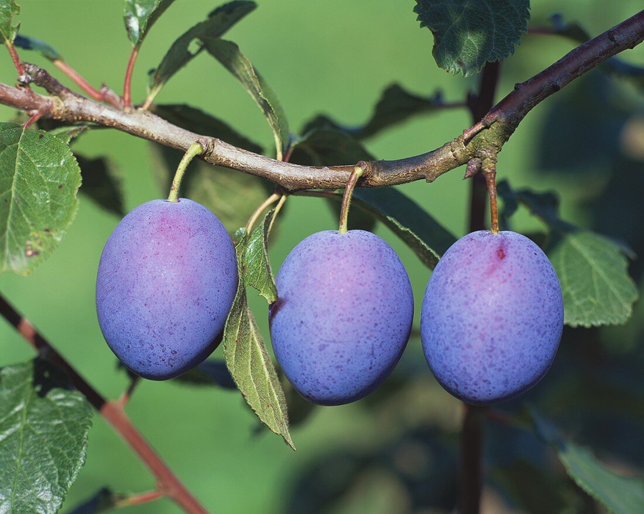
Can you tell how far pixel (89, 112) is from the camera (centimeters)? Number only. 30.0
I'm trying to tell which is farther from the camera, pixel (10, 376) or pixel (136, 278). pixel (10, 376)
How far away does the plum at (165, 287) sit from the point where this was shot (centimeters)? Number only. 27.1
The leaf at (254, 363) — depth (centimeters)? Number only. 28.4
Tell me the distance from the viewpoint to the plum stem at (349, 194). I need it in centimeters. Number only. 27.9
Along the viewing direction, how far away is pixel (353, 287) (centimeters)? Number only. 27.3
